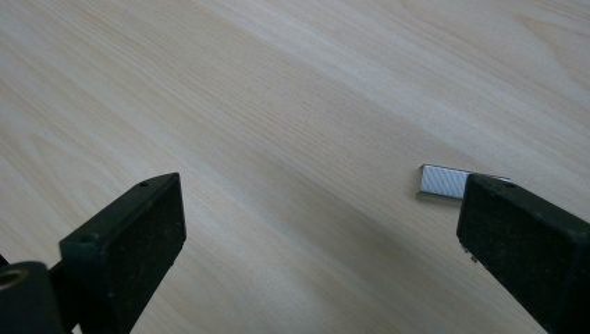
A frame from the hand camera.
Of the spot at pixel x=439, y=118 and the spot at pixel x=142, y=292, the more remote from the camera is the spot at pixel x=439, y=118.
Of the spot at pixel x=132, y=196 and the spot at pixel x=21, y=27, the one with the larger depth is the spot at pixel x=21, y=27.
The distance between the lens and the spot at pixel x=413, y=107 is 14.3 cm.
